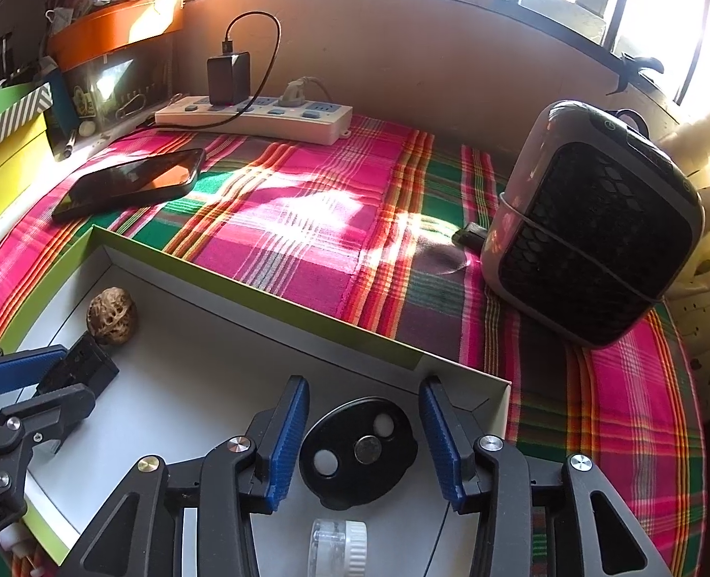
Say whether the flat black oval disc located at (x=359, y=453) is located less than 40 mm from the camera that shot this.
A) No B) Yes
A
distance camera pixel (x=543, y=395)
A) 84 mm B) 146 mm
B
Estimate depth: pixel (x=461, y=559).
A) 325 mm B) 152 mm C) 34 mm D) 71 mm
D
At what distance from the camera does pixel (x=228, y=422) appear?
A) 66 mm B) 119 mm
B
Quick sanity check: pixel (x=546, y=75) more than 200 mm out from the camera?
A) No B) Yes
B
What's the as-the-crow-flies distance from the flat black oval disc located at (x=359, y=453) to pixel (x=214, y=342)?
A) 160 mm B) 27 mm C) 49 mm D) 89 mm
D
